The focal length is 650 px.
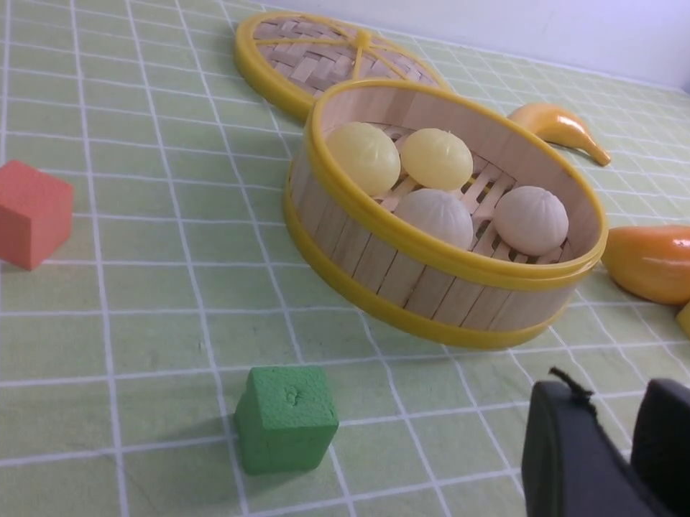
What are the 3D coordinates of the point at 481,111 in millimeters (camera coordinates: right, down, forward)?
(114, -123, 543)

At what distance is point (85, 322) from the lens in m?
0.318

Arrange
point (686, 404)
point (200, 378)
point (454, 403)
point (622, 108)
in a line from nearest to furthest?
point (686, 404)
point (200, 378)
point (454, 403)
point (622, 108)

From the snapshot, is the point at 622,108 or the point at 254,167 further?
the point at 622,108

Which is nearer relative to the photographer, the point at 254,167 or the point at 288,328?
the point at 288,328

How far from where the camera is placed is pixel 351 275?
0.388 metres

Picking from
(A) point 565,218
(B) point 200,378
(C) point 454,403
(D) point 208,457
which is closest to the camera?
(D) point 208,457

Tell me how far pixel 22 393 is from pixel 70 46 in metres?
0.331

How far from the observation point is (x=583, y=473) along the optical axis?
8.7cm

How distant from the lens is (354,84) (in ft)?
1.583

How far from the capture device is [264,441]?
271mm

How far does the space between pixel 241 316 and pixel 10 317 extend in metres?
0.111

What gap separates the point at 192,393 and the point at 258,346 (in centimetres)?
4.7

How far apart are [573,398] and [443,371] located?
27.5cm

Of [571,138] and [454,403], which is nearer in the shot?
[454,403]

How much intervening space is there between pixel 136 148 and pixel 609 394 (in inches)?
13.65

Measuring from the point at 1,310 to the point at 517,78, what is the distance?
718 mm

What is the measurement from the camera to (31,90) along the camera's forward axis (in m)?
0.449

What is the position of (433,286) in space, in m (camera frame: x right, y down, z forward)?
(0.050, 0.016, 0.369)

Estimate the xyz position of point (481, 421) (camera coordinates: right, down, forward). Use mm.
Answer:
(75, 90, 355)

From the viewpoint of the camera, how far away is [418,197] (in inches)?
15.62

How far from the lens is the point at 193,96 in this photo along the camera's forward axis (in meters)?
0.519

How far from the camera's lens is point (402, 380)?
1.177 feet
